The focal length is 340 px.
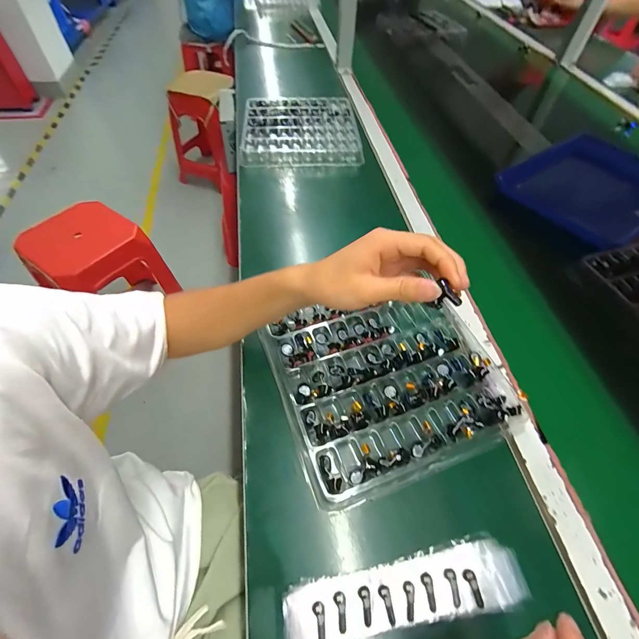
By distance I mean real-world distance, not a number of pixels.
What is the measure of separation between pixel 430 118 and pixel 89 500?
5.029 feet

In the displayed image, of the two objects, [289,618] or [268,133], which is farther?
[268,133]

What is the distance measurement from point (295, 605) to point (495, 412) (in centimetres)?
27.6

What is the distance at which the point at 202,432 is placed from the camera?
630 millimetres

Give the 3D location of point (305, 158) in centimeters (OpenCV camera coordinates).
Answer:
(-3.0, -33.5, 70.6)

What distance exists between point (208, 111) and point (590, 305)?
1.714 m

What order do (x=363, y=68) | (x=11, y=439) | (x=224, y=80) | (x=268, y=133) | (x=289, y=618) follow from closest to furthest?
(x=11, y=439), (x=289, y=618), (x=268, y=133), (x=363, y=68), (x=224, y=80)

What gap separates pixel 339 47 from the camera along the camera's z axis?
0.991 meters

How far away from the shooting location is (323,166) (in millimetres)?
725

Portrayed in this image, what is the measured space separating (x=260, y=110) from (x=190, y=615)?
36.68 inches

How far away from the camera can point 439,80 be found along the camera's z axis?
1234 mm

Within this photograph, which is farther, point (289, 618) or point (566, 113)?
point (566, 113)

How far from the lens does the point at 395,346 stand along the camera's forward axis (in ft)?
1.400

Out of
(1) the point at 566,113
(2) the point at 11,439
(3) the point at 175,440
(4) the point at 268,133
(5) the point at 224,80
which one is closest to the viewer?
(2) the point at 11,439

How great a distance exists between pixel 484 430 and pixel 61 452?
0.403 meters

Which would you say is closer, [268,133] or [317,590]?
[317,590]

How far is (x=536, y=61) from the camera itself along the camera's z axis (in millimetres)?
1542

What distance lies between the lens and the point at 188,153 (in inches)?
80.88

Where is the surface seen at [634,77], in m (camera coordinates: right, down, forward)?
(0.919, -0.705, 0.985)

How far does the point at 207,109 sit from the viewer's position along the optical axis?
160.1 centimetres

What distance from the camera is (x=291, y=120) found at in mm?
770

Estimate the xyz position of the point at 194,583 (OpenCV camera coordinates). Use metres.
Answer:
(-0.154, 0.326, 0.417)

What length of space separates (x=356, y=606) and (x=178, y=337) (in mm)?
323
